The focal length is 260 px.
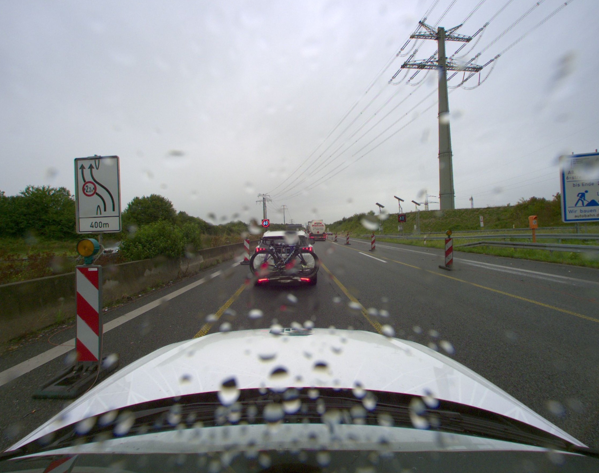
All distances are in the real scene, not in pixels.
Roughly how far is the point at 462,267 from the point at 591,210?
13496 millimetres

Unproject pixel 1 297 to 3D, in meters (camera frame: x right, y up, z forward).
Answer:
(-4.33, -0.88, 3.55)

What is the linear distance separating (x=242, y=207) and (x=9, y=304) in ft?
30.6

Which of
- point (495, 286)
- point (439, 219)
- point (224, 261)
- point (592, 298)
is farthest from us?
point (439, 219)

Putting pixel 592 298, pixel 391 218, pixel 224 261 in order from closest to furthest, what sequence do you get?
1. pixel 592 298
2. pixel 224 261
3. pixel 391 218

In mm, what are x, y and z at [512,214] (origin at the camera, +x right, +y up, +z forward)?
(41048, 4267, 52115)

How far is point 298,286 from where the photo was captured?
6.10 metres

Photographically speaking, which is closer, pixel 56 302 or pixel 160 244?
pixel 56 302

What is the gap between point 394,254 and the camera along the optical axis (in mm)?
16148

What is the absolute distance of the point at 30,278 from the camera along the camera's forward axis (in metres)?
4.33

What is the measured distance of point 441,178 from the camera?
3058 inches

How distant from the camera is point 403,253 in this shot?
16951 millimetres

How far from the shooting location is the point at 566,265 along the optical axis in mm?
10689

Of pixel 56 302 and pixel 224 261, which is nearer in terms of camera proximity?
pixel 56 302

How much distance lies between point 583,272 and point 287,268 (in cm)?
1005

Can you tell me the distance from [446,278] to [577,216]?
15.6 metres

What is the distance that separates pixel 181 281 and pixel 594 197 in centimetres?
2378

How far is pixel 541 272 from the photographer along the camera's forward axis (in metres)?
9.03

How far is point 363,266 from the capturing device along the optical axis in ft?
35.7

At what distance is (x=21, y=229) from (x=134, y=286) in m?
62.0

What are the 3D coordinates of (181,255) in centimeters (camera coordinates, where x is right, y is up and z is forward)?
(-418, -65, 892)

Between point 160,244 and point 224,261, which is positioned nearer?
point 160,244

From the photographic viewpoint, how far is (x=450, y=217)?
61.0 metres
